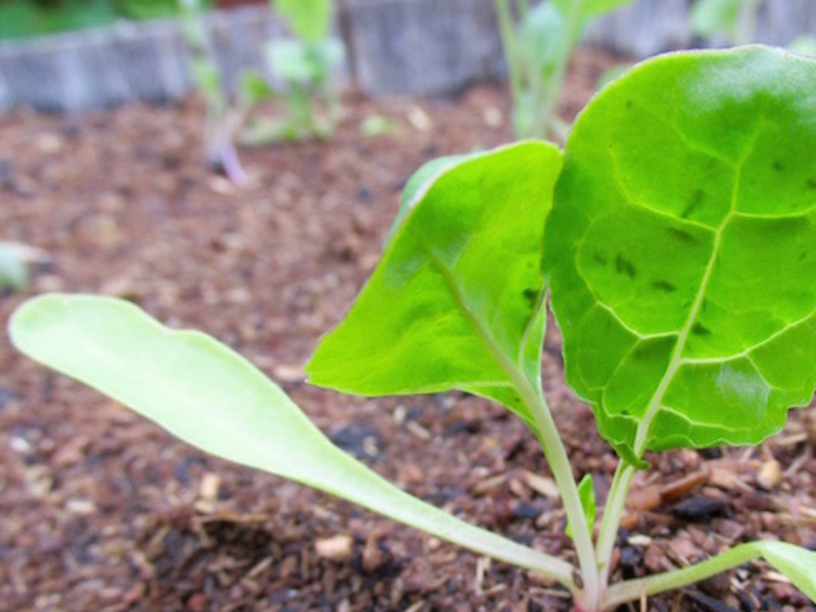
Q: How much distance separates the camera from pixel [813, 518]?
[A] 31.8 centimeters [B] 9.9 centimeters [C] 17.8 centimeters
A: [B]
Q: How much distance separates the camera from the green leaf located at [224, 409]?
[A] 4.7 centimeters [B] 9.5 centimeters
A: [B]
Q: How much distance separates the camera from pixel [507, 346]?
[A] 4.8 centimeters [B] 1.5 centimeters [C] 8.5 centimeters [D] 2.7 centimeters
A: [C]
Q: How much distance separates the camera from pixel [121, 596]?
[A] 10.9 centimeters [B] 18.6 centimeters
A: [A]
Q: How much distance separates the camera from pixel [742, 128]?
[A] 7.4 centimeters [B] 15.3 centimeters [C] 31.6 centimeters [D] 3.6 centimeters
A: [A]
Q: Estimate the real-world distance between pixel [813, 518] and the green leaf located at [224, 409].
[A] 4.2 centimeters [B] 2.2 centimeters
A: [A]
